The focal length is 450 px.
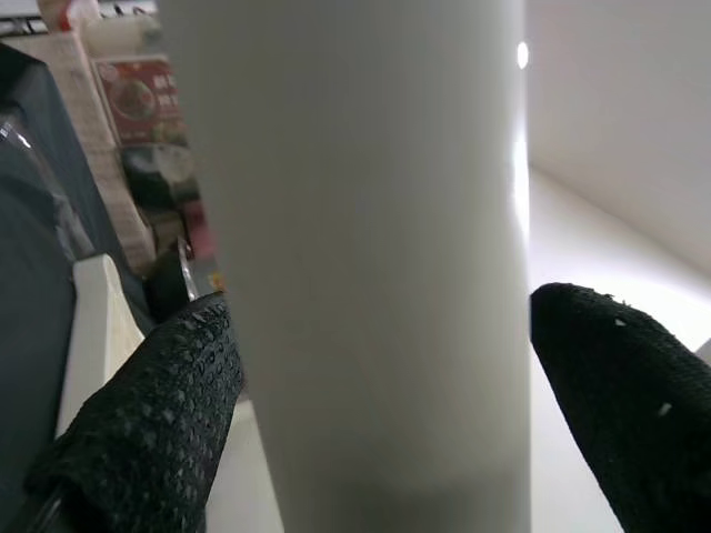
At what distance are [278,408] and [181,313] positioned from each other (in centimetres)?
2.7

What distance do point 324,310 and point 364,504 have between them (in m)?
0.03

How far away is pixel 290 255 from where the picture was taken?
2.39 inches

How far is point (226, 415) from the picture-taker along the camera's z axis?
0.08m

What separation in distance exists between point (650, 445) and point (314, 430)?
48 millimetres

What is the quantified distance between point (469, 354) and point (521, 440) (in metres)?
0.03

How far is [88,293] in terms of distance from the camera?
0.55 meters

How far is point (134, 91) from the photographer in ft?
3.55

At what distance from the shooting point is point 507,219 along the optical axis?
64mm

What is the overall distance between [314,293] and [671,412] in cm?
5.1

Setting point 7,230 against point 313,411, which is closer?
point 313,411

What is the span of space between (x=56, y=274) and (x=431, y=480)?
51.5cm

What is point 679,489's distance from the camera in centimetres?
5.9

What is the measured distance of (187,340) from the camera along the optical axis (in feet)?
0.24

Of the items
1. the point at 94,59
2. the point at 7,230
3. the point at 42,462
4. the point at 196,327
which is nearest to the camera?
the point at 42,462

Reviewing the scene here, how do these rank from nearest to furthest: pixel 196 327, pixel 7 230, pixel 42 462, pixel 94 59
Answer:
pixel 42 462
pixel 196 327
pixel 7 230
pixel 94 59

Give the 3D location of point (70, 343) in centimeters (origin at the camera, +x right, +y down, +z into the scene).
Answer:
(-30.7, 7.8, 47.8)

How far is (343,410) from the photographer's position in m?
0.07

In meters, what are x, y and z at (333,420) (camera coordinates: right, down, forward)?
(-0.004, 0.022, 0.066)

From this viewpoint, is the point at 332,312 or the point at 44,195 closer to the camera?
the point at 332,312

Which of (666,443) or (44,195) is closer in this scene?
(666,443)

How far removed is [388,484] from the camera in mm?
68

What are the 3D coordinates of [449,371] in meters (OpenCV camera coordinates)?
(0.013, 0.014, 0.064)
